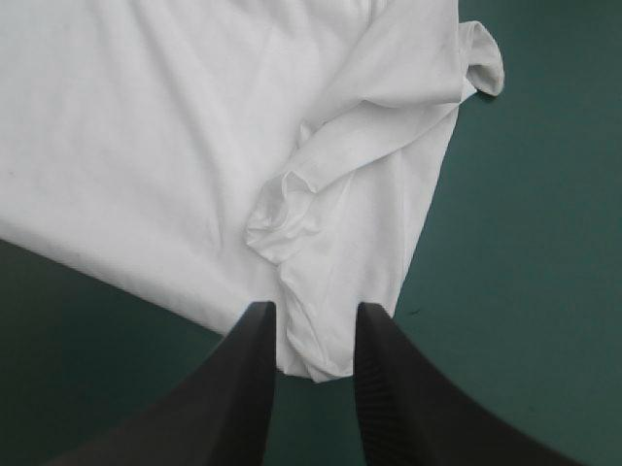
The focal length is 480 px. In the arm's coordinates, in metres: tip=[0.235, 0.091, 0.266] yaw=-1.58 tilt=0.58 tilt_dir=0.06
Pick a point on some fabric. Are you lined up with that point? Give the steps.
Fabric: at (215, 157)
Spot straight below the gripper: (322, 323)
Offset right in the picture ≈ -0.073 m
Offset up in the picture ≈ 0.106 m
Picture right, in the arm's axes = (cos(yaw), sin(yaw)) = (cos(-1.58), sin(-1.58)) = (-0.009, -1.000)
Picture up, in the arm's axes = (-sin(yaw), cos(yaw)) = (1.000, -0.009)
Move = offset right × picture right + offset up × picture up = -0.073 × (-0.009, -1.000) + 0.106 × (1.000, -0.009) = (0.107, 0.072) m
Goal = tip + move = (0.235, 0.091) + (0.107, 0.072) = (0.342, 0.163) m
Distance to move = √(0.107² + 0.072²) = 0.129 m
Lined up (within 0.02 m)? 0.129 ≥ 0.02, so no
